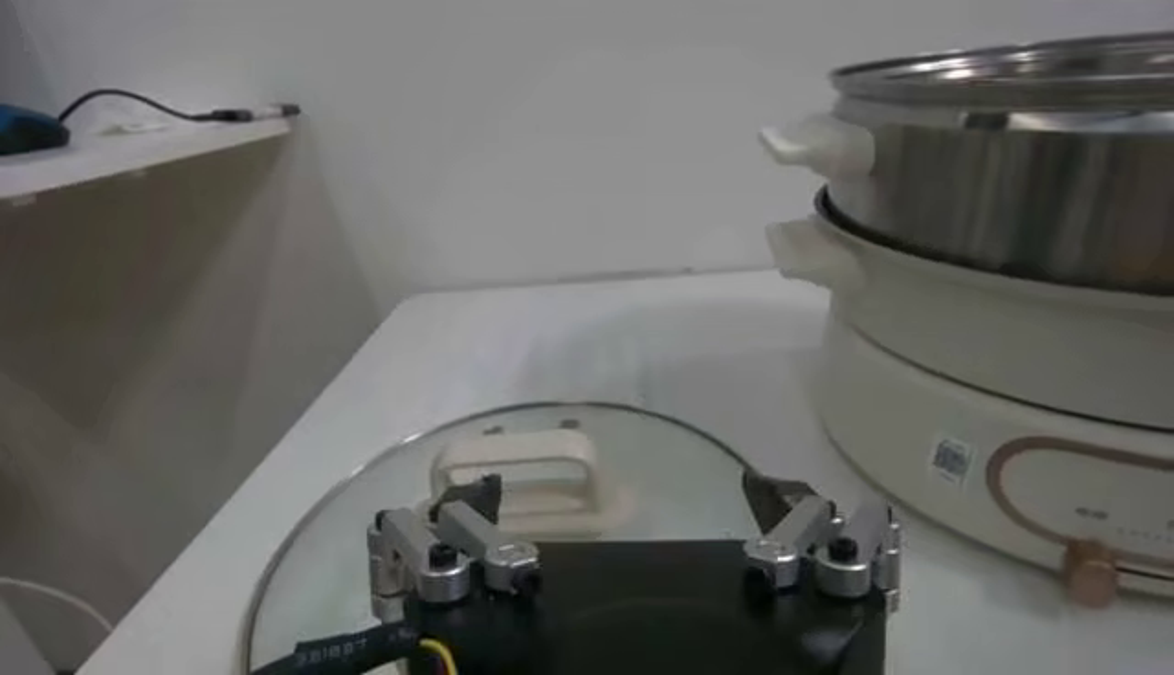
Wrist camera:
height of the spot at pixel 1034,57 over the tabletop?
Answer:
20.9 centimeters
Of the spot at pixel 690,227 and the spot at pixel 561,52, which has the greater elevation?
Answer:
the spot at pixel 561,52
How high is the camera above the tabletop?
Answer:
24.4 centimeters
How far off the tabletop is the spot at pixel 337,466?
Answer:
0.0 centimeters
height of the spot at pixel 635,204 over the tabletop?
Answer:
8.3 centimeters
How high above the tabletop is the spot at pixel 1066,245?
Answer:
16.1 centimeters
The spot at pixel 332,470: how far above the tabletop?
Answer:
0.0 centimeters
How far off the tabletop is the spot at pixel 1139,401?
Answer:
10.2 centimeters
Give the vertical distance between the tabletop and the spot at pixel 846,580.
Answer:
14.1 centimeters
